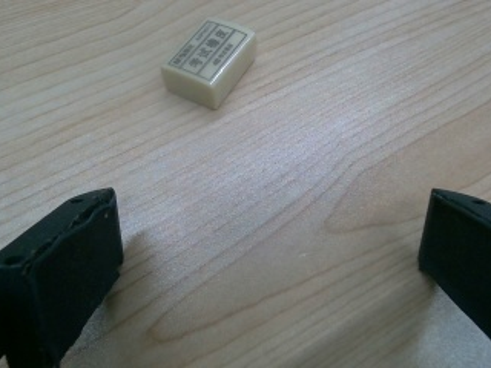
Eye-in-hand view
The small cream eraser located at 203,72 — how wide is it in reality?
2.3 centimeters
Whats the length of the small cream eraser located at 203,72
3.5 centimeters
